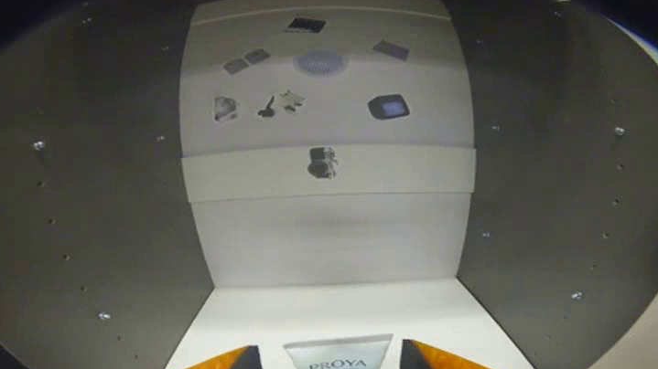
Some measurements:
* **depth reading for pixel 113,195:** 216 millimetres.
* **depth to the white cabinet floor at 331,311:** 308 millimetres.
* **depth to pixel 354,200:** 360 millimetres.
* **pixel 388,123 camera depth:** 346 millimetres.
